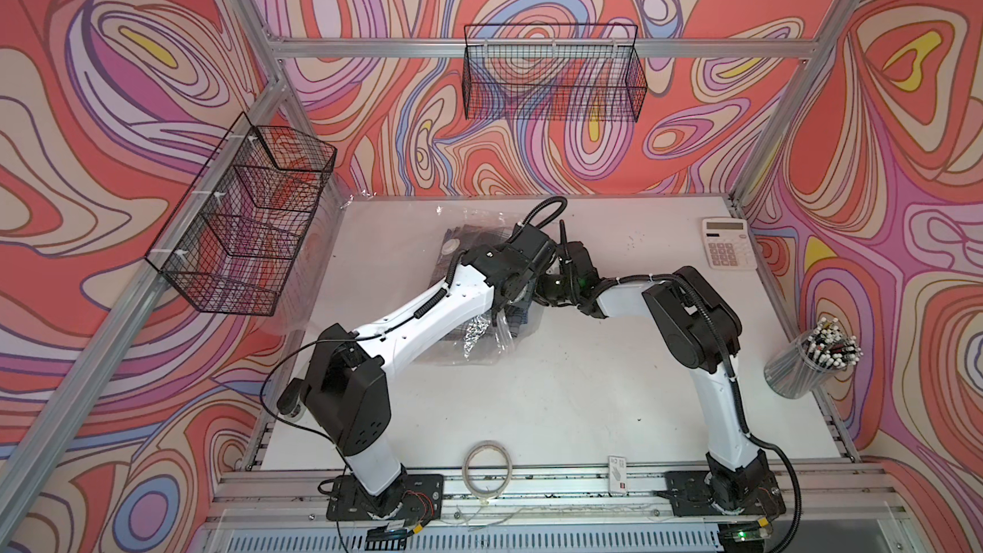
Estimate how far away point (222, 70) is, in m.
0.792
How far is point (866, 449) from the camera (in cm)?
81.9
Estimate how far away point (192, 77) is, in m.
0.721
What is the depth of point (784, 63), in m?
0.955
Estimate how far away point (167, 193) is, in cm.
65.8
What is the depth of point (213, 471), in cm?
75.4
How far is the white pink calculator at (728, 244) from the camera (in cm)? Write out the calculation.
Edge pixels: (705, 247), (751, 240)
Real span ≈ 12.5 cm
Span in pixels = √((751 − 705)² + (247 − 240)²) = 47 px
Focal length ≈ 420 px
Depth = focal length × real span / span in pixels = 420 × 12.5 / 47 = 111.7 cm
